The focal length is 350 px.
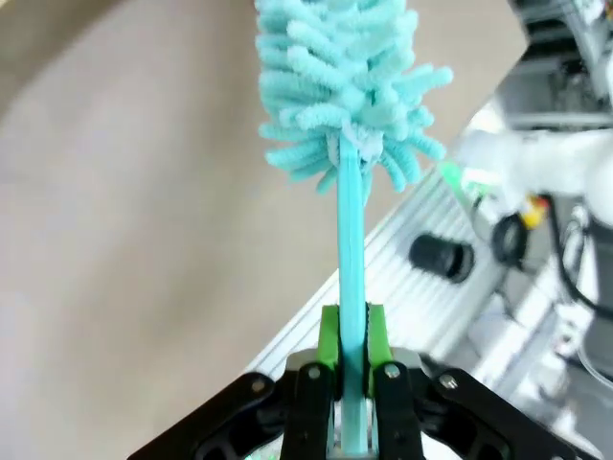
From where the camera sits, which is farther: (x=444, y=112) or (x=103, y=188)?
(x=444, y=112)

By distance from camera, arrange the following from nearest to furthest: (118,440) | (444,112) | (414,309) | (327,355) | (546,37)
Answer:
(327,355)
(118,440)
(444,112)
(414,309)
(546,37)

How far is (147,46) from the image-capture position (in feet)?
0.921

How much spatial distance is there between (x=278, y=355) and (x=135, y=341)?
11.63 inches

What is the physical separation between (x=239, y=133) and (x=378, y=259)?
379 millimetres

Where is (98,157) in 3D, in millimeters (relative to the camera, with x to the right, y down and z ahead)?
(-200, -75, 285)

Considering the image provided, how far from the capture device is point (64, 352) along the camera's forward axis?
0.981 ft

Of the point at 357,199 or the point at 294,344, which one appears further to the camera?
the point at 294,344

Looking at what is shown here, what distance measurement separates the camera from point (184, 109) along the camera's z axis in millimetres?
311

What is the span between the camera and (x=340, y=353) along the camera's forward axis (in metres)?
0.126

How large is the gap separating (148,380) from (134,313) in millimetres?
87

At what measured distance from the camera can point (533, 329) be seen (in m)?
0.744

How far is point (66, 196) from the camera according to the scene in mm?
277

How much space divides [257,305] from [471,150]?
1.735ft

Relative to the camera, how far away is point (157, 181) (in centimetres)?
31.5

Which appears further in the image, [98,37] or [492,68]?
[492,68]

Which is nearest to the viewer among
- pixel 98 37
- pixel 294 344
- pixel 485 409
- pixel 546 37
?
pixel 485 409

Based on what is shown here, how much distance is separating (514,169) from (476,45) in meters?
0.238

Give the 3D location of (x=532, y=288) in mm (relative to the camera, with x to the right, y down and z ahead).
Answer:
(556, 132, 729)

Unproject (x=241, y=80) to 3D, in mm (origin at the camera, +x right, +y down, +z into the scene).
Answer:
(-68, -160, 328)

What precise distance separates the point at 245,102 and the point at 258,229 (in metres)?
0.135

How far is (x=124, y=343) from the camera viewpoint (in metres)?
0.328

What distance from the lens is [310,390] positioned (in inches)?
3.71
